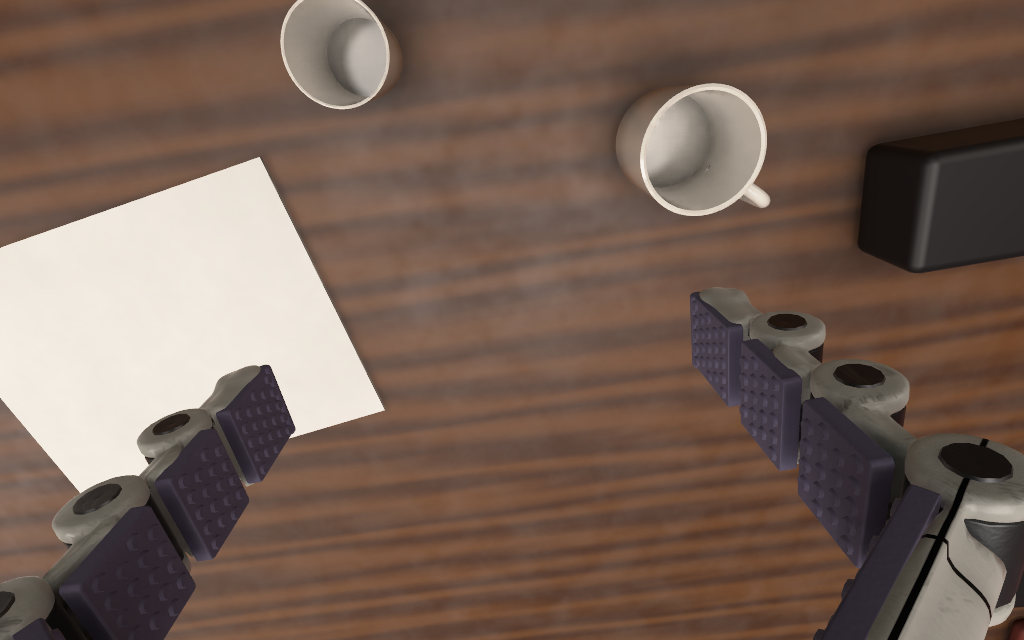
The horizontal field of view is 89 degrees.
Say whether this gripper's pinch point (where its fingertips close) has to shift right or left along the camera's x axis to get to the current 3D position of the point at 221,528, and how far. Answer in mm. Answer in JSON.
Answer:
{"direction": "left", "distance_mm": 56}

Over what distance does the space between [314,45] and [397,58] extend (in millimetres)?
62

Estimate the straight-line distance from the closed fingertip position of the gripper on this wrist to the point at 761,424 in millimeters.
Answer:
72

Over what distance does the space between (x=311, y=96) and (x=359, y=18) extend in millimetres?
100

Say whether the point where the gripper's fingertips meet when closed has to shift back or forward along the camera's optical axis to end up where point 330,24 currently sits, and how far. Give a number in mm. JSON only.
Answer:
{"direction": "forward", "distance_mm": 247}

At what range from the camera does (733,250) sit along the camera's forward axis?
1.650 feet

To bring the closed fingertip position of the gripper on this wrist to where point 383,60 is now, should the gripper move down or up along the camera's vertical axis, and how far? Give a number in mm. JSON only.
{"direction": "up", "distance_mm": 219}

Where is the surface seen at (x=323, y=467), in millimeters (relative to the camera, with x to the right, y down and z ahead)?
(-210, 165, 588)

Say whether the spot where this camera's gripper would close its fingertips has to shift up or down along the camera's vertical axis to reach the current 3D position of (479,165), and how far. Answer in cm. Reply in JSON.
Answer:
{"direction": "up", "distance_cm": 14.8}

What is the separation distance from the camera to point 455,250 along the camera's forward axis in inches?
19.43

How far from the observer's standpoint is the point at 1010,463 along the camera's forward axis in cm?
7.0

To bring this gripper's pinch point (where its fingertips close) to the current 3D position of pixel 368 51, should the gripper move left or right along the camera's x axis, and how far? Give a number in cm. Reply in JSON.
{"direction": "left", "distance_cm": 10.6}

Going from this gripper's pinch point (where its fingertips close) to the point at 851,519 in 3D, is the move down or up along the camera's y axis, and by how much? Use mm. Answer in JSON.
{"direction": "down", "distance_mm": 20}

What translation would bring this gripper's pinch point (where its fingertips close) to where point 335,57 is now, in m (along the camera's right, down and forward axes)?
(-0.132, -0.220, 0.269)

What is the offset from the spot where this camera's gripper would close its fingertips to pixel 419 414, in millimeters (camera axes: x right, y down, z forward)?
(-91, 89, 416)

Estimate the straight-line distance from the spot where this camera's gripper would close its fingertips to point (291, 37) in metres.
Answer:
0.316

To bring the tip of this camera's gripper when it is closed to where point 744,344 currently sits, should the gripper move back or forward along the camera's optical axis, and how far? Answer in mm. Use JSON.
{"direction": "back", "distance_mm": 36}

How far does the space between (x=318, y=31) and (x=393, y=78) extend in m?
0.063

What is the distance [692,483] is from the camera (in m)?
0.616

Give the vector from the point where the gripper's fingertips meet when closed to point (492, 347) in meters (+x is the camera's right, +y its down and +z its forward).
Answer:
(-0.012, 0.016, 0.386)
